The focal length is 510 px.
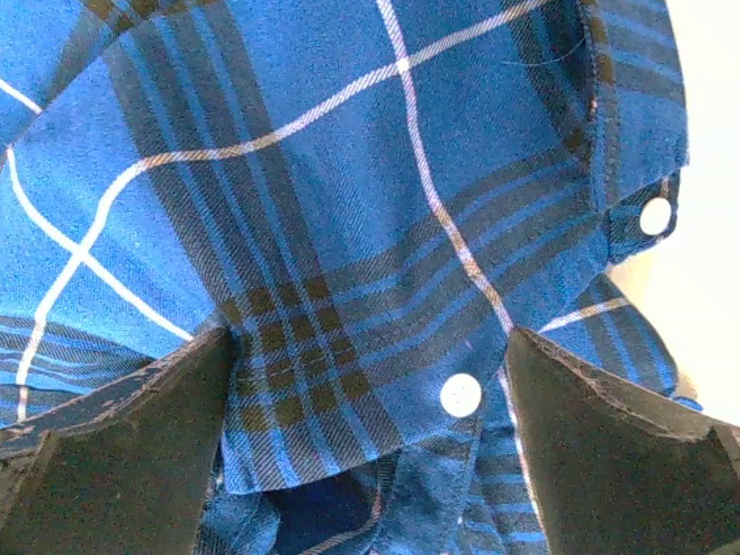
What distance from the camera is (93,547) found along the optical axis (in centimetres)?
7.5

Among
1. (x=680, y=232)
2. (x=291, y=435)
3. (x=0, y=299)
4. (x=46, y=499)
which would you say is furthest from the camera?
(x=680, y=232)

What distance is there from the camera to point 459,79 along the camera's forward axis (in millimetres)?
147

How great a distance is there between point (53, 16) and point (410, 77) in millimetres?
119

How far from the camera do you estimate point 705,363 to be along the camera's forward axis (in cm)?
21.2

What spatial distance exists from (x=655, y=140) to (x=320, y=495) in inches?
6.45

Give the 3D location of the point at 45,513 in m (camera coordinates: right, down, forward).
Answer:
(-0.040, 0.029, 0.063)

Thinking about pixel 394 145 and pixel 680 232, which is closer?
pixel 394 145

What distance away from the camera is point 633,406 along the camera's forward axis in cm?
8.8

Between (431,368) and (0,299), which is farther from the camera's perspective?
(0,299)

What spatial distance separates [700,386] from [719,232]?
0.222 feet

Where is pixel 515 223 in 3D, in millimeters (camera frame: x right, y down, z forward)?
(43, -16, 151)

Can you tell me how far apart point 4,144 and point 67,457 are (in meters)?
0.168

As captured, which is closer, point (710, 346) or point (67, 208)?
point (67, 208)

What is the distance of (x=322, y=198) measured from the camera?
0.479 ft

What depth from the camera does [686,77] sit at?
184mm

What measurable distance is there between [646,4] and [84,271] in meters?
0.186

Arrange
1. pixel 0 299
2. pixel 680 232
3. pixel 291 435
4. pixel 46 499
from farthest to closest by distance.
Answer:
pixel 680 232, pixel 0 299, pixel 291 435, pixel 46 499

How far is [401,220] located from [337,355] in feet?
0.140

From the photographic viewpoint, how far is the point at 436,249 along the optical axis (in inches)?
5.87

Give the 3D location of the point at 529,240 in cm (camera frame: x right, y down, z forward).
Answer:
(4.7, -1.1, 15.0)

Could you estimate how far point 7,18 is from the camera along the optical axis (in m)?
0.168

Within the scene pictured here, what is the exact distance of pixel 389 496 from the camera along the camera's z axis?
0.186m
